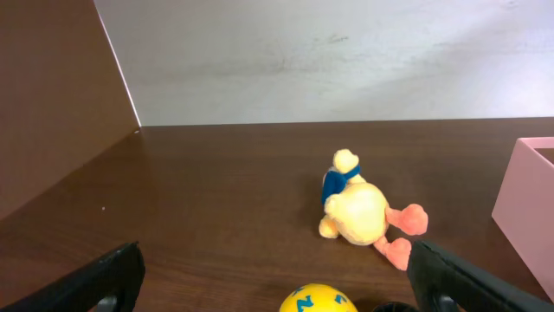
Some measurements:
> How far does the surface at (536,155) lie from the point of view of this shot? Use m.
Around 0.253 meters.
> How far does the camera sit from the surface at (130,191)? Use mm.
Around 474 millimeters.
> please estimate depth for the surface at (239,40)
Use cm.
Around 58.3 centimeters.
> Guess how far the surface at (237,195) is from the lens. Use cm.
Around 42.9 centimeters.
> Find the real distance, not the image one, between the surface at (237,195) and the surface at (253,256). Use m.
Around 0.126 meters.
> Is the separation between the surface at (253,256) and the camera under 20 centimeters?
No.
